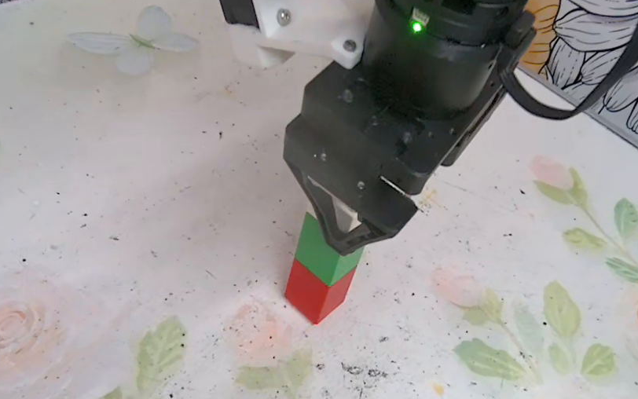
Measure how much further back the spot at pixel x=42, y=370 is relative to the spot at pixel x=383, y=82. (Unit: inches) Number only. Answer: 2.8
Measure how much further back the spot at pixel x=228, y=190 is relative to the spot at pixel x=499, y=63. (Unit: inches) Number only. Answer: 8.3
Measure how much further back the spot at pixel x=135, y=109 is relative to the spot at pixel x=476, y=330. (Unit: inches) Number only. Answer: 4.4
